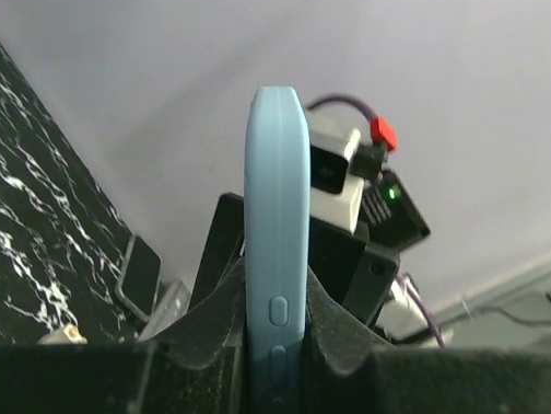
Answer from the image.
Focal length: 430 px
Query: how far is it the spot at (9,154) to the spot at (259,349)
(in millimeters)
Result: Estimated: 584 mm.
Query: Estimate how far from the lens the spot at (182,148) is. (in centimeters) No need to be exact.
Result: Looks like 72 cm.
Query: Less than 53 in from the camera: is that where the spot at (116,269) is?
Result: yes
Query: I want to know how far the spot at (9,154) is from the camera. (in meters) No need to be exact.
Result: Approximately 0.55 m.
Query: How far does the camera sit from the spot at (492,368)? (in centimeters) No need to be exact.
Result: The camera is 3 cm from the spot at (492,368).
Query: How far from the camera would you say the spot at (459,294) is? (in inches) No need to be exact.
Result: 31 in, roughly.
